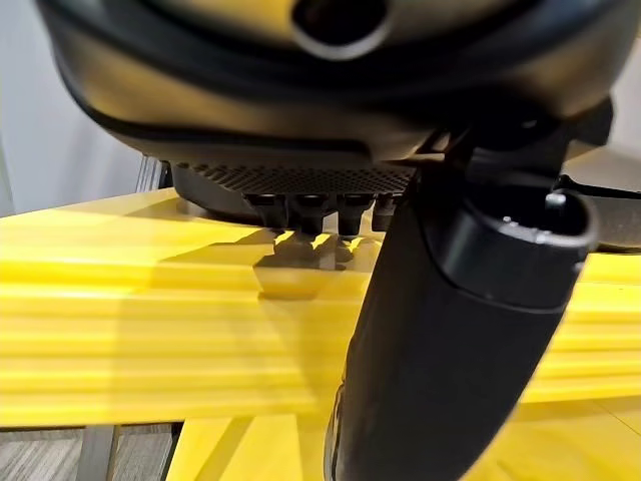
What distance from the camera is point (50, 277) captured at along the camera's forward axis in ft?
0.324

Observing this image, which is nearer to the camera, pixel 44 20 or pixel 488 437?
pixel 44 20

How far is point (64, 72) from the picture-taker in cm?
4.8

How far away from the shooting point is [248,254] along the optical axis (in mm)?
118

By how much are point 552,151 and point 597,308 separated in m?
0.126

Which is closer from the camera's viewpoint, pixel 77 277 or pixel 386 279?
pixel 386 279

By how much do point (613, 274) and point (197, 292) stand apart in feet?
0.690

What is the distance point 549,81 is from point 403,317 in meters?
0.046

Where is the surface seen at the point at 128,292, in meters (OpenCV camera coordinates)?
(-0.067, 0.013, 0.099)

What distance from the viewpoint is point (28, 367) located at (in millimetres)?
95

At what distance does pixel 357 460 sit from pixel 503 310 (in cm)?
5.7

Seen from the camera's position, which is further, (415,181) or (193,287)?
(193,287)

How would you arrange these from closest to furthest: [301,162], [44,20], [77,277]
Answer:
[44,20], [301,162], [77,277]

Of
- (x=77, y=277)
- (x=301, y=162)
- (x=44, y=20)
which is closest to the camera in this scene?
(x=44, y=20)

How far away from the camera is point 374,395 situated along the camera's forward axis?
71mm

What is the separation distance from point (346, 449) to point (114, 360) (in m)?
0.080

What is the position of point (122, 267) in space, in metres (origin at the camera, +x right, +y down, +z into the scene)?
(-0.070, 0.005, 0.101)

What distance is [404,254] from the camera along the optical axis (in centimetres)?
6.5

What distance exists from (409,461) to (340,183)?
0.233 ft

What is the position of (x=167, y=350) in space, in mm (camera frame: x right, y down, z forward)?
(-56, 33, 104)

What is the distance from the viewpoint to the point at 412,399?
0.218 feet

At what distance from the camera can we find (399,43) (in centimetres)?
4.2

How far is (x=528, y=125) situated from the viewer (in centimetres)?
5.1
